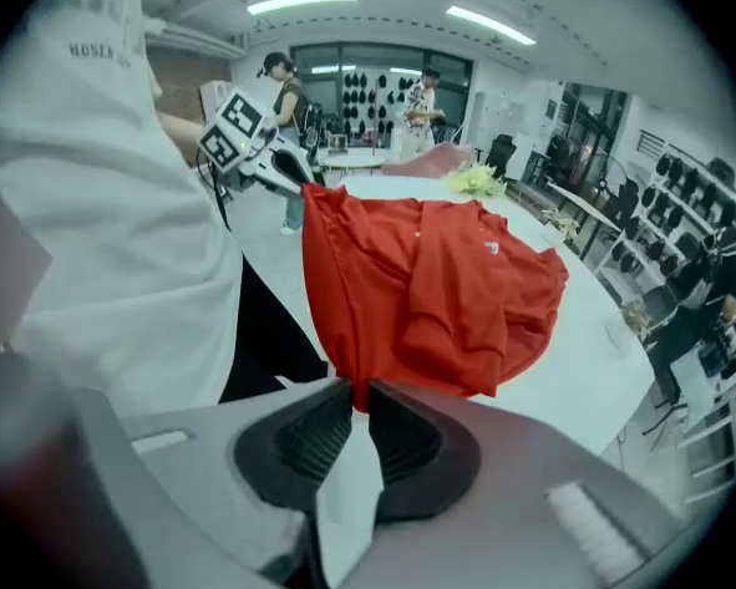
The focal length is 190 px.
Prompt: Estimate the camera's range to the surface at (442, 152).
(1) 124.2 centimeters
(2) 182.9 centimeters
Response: (1) 124.2 centimeters

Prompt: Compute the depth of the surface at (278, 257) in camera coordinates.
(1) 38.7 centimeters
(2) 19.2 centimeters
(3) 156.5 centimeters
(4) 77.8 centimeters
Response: (3) 156.5 centimeters

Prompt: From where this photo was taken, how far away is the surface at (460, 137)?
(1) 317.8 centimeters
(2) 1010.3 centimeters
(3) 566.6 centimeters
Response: (1) 317.8 centimeters

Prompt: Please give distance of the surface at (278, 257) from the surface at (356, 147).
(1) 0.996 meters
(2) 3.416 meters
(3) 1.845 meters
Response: (2) 3.416 meters

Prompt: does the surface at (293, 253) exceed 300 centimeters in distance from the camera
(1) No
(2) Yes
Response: (1) No

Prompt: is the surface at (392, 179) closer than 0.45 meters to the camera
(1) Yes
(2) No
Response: (2) No

